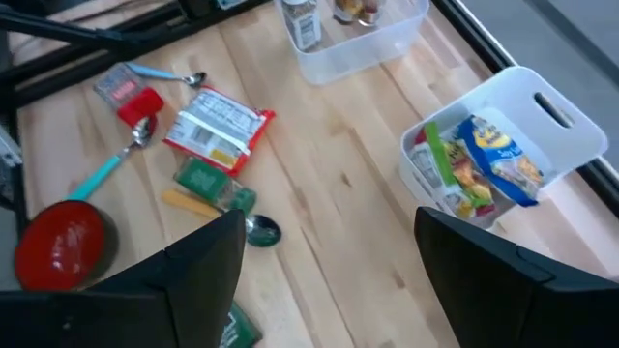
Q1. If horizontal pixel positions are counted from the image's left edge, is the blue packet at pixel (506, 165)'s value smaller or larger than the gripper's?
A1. Larger.

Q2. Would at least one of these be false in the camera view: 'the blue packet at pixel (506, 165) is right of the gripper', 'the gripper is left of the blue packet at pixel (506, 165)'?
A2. No.

